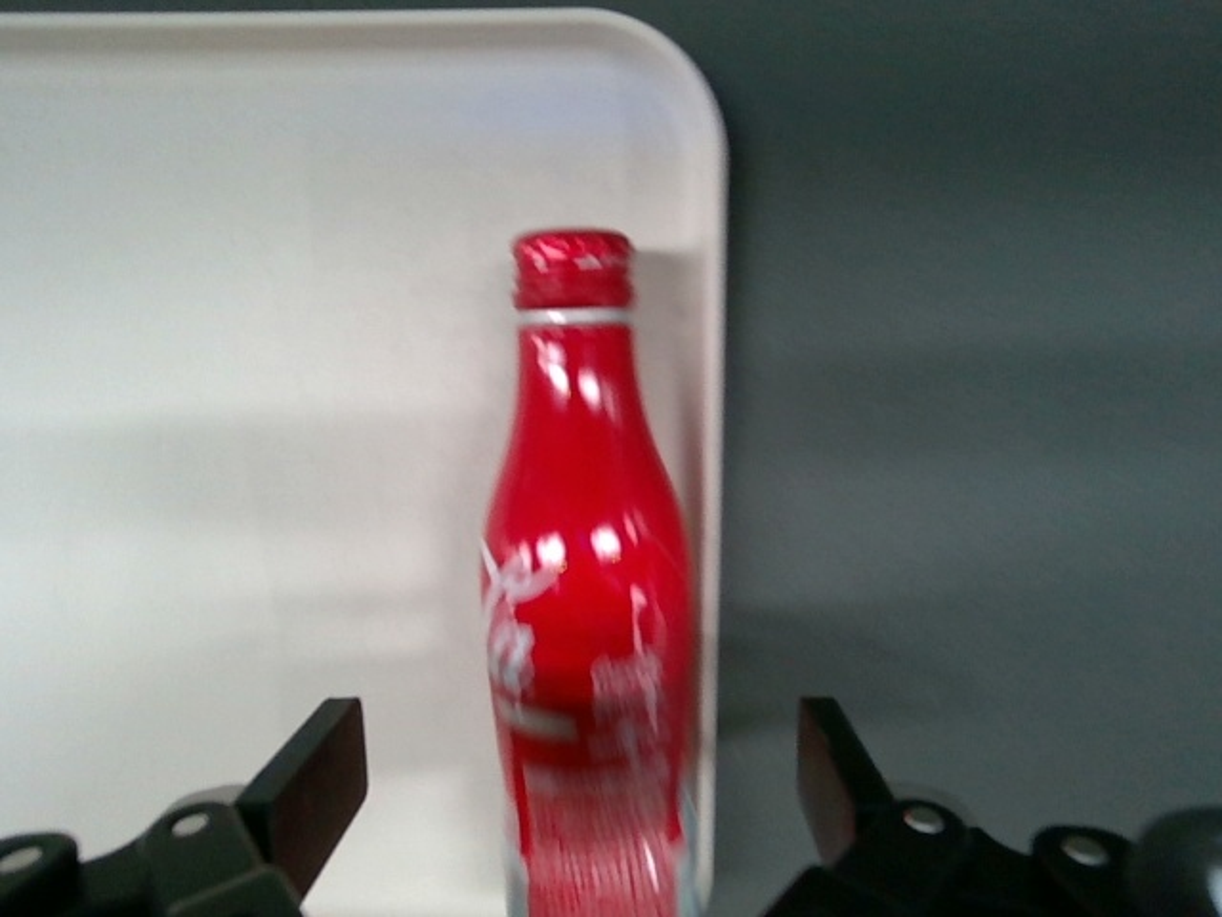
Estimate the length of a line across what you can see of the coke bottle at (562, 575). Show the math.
Real size: about 5.2 cm
Edges: (483, 580), (692, 569)
Size in pixels = sqrt((692 - 483)^2 + (580 - 569)^2) = 209 px
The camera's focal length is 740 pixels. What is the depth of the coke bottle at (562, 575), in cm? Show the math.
Depth = focal length * real size / size in pixels = 740 * 5.2 / 209 = 18.4 cm
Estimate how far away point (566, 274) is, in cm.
16.6
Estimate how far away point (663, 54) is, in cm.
19.1
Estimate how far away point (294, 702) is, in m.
0.224
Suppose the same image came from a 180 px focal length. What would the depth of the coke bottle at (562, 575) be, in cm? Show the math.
Depth = focal length * real size / size in pixels = 180 * 5.2 / 209 = 4.5 cm
